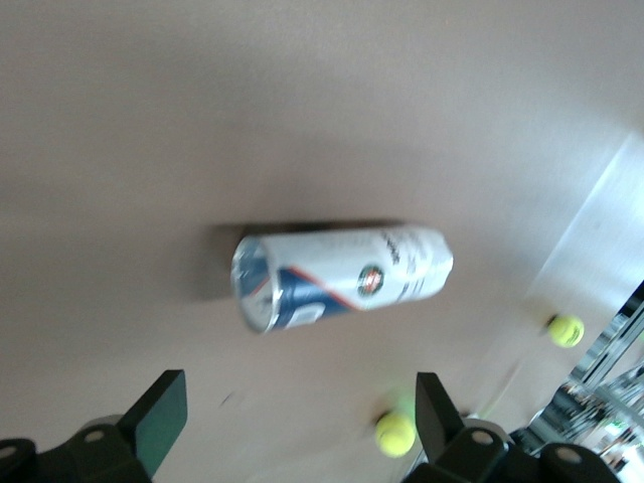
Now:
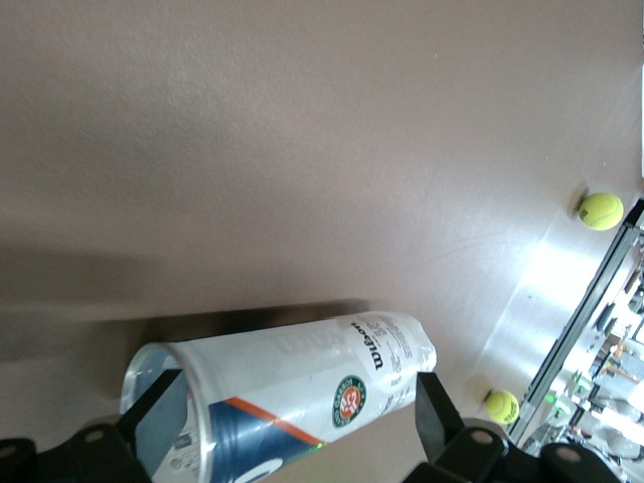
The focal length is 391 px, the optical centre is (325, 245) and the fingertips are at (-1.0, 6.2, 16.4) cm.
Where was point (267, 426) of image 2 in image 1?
[312, 285]
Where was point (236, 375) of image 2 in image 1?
[295, 256]
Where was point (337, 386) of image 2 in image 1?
[361, 269]
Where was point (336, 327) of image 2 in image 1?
[367, 233]
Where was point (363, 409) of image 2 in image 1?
[382, 288]
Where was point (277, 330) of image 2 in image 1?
[324, 232]
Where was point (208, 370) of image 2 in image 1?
[279, 249]
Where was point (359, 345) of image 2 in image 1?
[382, 246]
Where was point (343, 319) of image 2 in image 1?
[376, 229]
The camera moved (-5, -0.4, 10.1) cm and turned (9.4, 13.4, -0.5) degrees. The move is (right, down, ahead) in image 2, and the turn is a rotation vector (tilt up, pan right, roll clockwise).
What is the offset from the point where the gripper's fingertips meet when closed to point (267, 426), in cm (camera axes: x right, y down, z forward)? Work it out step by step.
Match in image 1: (312, 285)
Lens distortion: small
With the camera's turn undone = (312, 285) rotated by (-9.4, -13.4, 0.5) degrees = (215, 354)
Disparity in y = 354 - 426 = -72 px
Pixels from centre = 354 - 245 = 109 px
Depth = (focal length · move down - pixels from centre · move ahead) / disparity = (391 · (-0.4) - 109 · 10.1) / (-72) = (-156.4 - 1100.9) / (-72) = -1257.3 / (-72) = 17.5 cm
Right of the camera = (x - centre x) · depth / focal length = (267 - 325) · 17.5 / 391 = -2.6 cm
Down from the camera = (y - centre y) · depth / focal length = (426 - 245) · 17.5 / 391 = 8.1 cm
From the fingertips = (right, down, depth) - fingertips = (-2.6, 8.1, 17.5) - (-1.0, 6.2, 16.4) = (-1.6, 1.9, 1.1) cm
If I closed now, would that point be between the fingertips? no
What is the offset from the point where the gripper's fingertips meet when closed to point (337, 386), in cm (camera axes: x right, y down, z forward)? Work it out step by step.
Match in image 1: (361, 269)
Lens distortion: small
With the camera's turn undone = (361, 269) rotated by (-9.4, -13.4, 0.5) degrees = (268, 335)
Disparity in x = 268 - 337 = -69 px
Pixels from centre = 268 - 325 = -57 px
Depth = (focal length · move right - pixels from centre · move ahead) / disparity = (391 · (-5) - (-57) · 10.1) / (-69) = (-1955 - (-575.7)) / (-69) = -1379.3 / (-69) = 20.0 cm
Right of the camera = (x - centre x) · depth / focal length = (337 - 325) · 20.0 / 391 = 0.6 cm
Down from the camera = (y - centre y) · depth / focal length = (386 - 245) · 20.0 / 391 = 7.2 cm
From the fingertips = (right, down, depth) - fingertips = (0.6, 7.2, 20.0) - (-1.0, 6.2, 16.4) = (1.6, 1.0, 3.6) cm
If I closed now, would that point be between the fingertips? no
